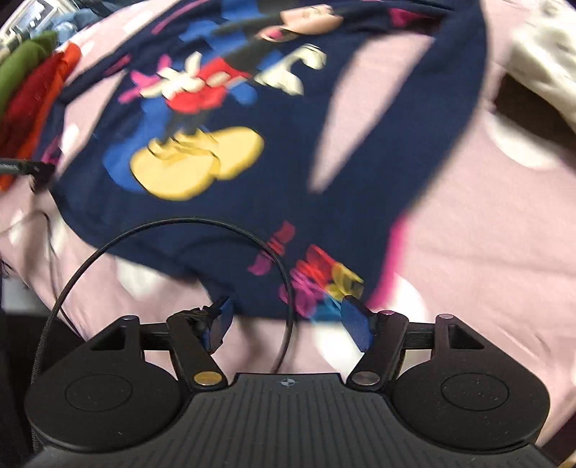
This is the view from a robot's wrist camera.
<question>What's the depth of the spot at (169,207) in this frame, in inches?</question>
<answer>Approx. 8.6 inches</answer>
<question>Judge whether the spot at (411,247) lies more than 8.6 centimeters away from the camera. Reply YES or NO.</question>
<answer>YES</answer>
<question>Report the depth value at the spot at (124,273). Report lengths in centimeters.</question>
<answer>Approx. 22.1 centimeters</answer>
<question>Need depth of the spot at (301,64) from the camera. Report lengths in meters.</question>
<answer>Approx. 0.216 meters</answer>
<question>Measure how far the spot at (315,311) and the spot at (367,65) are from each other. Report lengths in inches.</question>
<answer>Approx. 8.3 inches</answer>
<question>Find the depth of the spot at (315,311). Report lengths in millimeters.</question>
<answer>Approx. 171 millimeters</answer>
